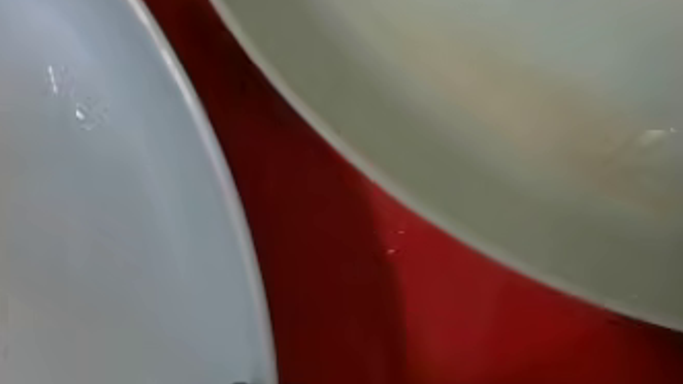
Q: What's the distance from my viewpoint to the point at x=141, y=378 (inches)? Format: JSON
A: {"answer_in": 4}
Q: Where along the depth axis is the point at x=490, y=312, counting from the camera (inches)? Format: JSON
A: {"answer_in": 4}
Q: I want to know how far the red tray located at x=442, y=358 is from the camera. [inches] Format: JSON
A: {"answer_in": 4}
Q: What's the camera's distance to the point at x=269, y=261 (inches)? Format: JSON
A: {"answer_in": 4}
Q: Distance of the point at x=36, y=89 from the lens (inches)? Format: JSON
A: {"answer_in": 4}
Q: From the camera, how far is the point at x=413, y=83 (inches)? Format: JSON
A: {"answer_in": 4}
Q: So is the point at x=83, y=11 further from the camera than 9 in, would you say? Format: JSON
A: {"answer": false}
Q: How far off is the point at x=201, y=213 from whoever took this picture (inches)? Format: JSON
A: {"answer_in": 4}
